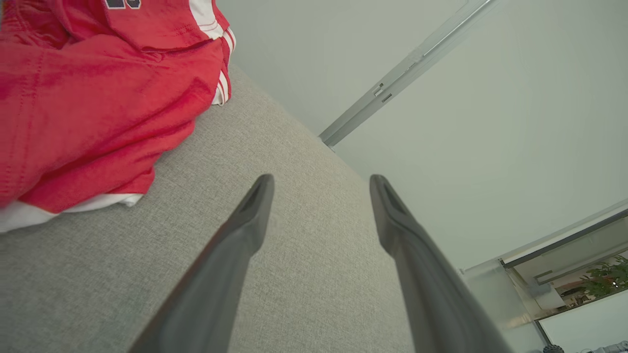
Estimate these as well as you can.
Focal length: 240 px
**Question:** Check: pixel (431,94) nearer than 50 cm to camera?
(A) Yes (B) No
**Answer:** B

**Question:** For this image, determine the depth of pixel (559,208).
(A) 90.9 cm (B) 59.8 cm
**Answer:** A

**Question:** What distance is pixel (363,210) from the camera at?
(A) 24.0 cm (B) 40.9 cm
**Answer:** B

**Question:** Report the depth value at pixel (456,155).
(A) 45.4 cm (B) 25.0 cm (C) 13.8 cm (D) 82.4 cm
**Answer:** D

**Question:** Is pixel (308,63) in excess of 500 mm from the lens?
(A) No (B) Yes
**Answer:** B

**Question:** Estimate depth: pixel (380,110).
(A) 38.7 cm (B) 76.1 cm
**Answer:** B

